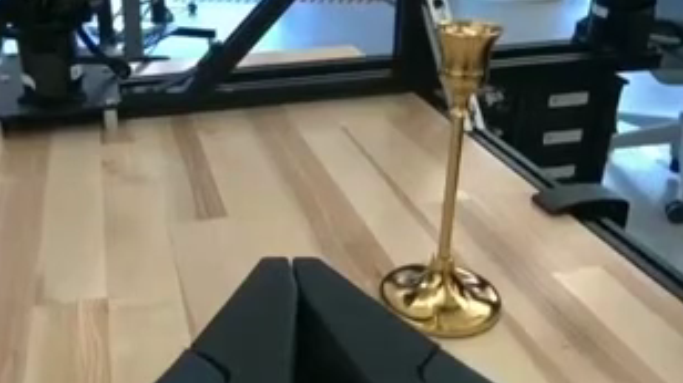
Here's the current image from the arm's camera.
### Please compare the spot at pixel x=140, y=361 and the spot at pixel x=624, y=56 and say which is nearer to the camera.
spot at pixel x=140, y=361

### How far do you reckon the spot at pixel x=78, y=262 is from the spot at pixel x=251, y=206 (millimeters)? No need to be exact. Just the number.
135

### If I'm looking through this camera, how far away is the spot at pixel x=78, y=262 (millimeters)? No need to be exact. Just the number.
456

### How far back from the spot at pixel x=384, y=357 is the spot at pixel x=431, y=109 along the optical axis (millimeters)? No need to be exact. Just the number.
654

### i need the depth for the spot at pixel x=679, y=242
[millimeters] No need to be exact. Just the number.
2224

### How far does the camera sit from the spot at pixel x=251, y=206 (millimeters)? No need to be exact. Just the number.
532

### Please determine how far apart the spot at pixel x=431, y=109 and the spot at pixel x=384, y=357 are. [millimeters] No need to be exact. Just the number.
666

### Quick check: how far is the spot at pixel x=624, y=56 from the spot at pixel x=140, y=361 (millimeters)? No need to be exact. Just the number.
658

